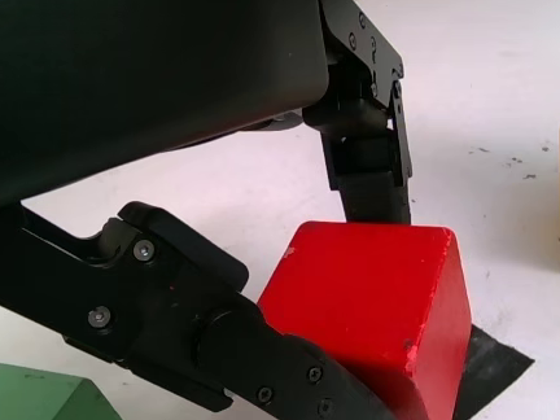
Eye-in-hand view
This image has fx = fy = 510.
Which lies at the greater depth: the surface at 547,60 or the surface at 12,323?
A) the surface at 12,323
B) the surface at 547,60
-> B
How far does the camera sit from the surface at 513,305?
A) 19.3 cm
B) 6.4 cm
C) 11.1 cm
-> A
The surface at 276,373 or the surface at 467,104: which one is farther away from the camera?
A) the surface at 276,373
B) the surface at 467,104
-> B
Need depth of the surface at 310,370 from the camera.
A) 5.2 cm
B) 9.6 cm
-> B
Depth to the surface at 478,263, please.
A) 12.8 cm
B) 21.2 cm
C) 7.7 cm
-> B
